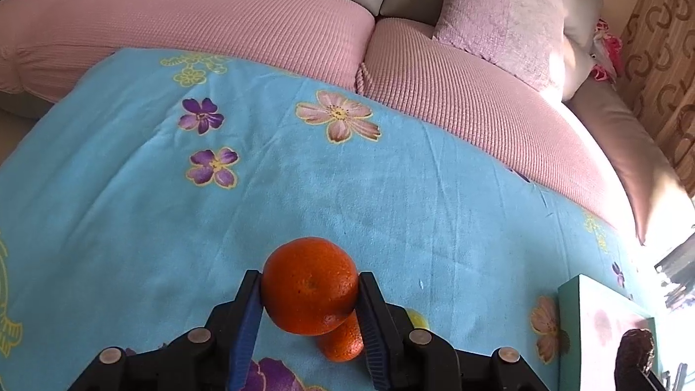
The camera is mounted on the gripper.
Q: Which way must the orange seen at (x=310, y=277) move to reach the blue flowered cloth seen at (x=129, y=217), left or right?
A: left
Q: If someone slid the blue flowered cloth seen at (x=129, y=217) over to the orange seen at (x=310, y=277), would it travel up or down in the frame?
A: down
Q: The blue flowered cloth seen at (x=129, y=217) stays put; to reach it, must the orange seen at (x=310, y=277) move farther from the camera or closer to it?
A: farther
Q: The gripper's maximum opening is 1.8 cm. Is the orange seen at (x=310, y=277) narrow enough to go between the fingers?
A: no
